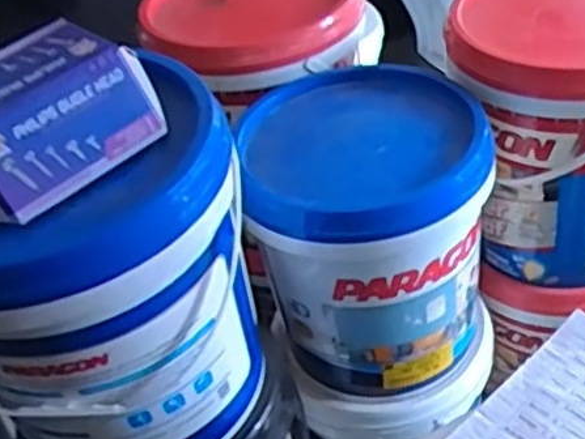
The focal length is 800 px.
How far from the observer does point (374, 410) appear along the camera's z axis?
1019 mm

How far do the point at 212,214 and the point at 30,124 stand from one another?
149mm

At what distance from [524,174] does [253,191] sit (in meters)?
0.395

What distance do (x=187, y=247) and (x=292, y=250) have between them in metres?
0.230

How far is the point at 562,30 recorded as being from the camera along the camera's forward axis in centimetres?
97.3

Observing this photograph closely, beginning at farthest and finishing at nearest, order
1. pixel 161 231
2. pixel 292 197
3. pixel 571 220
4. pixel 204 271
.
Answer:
pixel 571 220 > pixel 292 197 > pixel 204 271 > pixel 161 231

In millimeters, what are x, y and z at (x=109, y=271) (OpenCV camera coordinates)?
(-132, 38, 600)

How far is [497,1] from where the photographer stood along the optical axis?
3.345 feet

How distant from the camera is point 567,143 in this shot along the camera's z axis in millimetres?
943

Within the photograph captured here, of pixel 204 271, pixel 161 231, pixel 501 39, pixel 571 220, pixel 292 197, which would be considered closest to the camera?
pixel 161 231

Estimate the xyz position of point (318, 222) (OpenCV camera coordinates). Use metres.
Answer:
(0.028, 0.003, 0.838)

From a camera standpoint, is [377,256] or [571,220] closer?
[377,256]

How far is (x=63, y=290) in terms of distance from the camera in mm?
593

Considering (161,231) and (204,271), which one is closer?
(161,231)

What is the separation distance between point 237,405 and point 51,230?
0.302 meters

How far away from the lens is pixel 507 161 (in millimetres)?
1004

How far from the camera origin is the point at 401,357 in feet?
3.142

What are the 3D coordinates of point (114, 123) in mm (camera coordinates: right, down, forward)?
(-138, -75, 646)

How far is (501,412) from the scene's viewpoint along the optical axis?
1.848ft

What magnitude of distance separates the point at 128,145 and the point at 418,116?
0.396 metres

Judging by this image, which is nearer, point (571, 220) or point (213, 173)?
point (213, 173)

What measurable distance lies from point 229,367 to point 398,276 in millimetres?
213

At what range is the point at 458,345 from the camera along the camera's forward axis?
3.296ft
